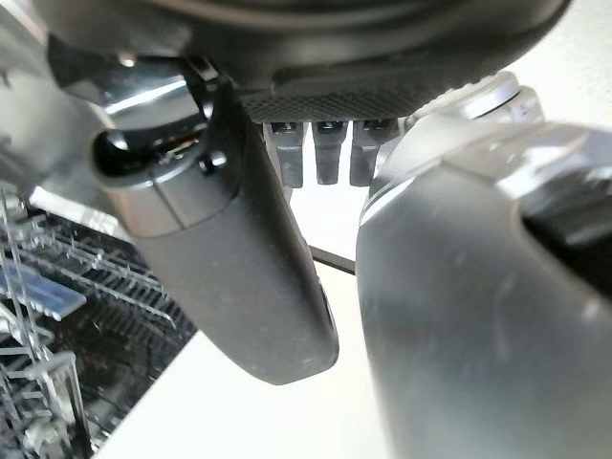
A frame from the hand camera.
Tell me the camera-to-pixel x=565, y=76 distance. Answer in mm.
Maybe 506 mm.
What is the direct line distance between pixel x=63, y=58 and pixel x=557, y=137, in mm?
Approximately 103 mm.
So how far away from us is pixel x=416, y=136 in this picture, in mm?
It's 124 mm away.
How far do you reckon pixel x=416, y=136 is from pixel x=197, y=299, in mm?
Close to 110 mm.
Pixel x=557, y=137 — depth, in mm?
About 73 mm.
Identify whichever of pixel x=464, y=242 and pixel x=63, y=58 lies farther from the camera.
Looks like pixel x=464, y=242.
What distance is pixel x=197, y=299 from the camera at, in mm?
60 mm.
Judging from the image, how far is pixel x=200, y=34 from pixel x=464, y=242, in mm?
Estimated: 68 mm.
